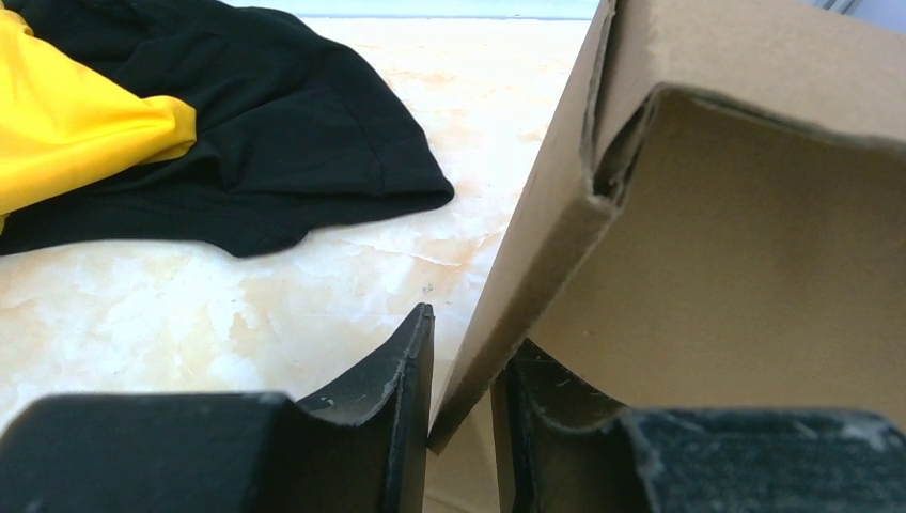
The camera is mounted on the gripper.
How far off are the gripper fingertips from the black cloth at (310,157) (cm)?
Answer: approx 16.7 cm
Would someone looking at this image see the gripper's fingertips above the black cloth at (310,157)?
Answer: no
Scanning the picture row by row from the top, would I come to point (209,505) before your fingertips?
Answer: no
